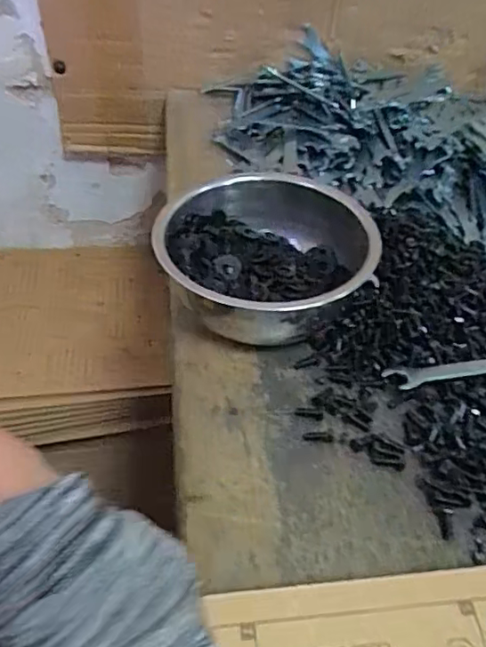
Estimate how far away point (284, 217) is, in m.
0.43
